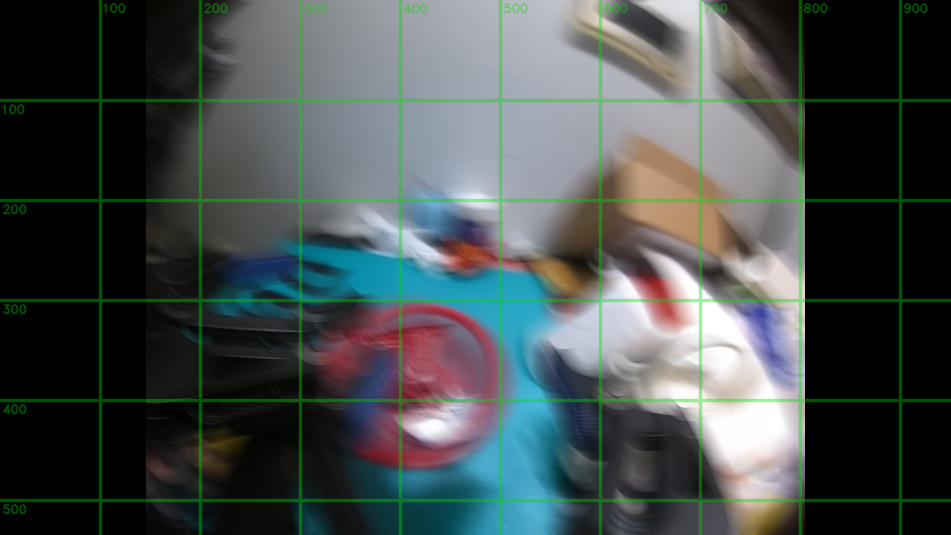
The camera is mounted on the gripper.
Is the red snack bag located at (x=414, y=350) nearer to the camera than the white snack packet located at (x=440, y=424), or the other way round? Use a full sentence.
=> The nearer to the camera, of the white snack packet located at (x=440, y=424) and the red snack bag located at (x=414, y=350), is the white snack packet.
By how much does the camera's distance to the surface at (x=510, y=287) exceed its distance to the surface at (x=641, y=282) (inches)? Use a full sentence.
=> The range offset of the surface at (x=510, y=287) beyond the surface at (x=641, y=282) is 4.1 inches.
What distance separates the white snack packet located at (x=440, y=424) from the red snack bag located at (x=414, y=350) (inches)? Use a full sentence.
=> The Euclidean distance from the white snack packet located at (x=440, y=424) to the red snack bag located at (x=414, y=350) measures 3.1 inches.
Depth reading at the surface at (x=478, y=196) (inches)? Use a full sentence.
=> The camera is separated from the surface at (x=478, y=196) by 17.8 inches.
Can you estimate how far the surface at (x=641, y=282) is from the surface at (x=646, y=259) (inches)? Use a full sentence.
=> A string stretched from the surface at (x=646, y=259) to the surface at (x=641, y=282) would measure 1.7 inches.
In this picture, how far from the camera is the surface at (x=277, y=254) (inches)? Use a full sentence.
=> Along the camera's viewing axis, the surface at (x=277, y=254) is 5.4 inches out.
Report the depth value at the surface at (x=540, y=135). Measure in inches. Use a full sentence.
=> Looking through the camera, the surface at (x=540, y=135) is about 15.2 inches away.
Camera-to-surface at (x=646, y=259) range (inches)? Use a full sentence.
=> As far as I can tell, the surface at (x=646, y=259) is 12.0 inches from the camera.
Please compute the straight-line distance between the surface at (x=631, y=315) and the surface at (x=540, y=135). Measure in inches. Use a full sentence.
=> The segment joining the surface at (x=631, y=315) and the surface at (x=540, y=135) has a length of 13.8 inches.
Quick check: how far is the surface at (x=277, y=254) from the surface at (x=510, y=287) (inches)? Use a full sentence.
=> The surface at (x=510, y=287) lies at a distance from the surface at (x=277, y=254) of about 12.7 inches.
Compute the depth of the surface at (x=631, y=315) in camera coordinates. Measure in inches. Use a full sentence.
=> In camera coordinates, the surface at (x=631, y=315) has a depth of 7.4 inches.
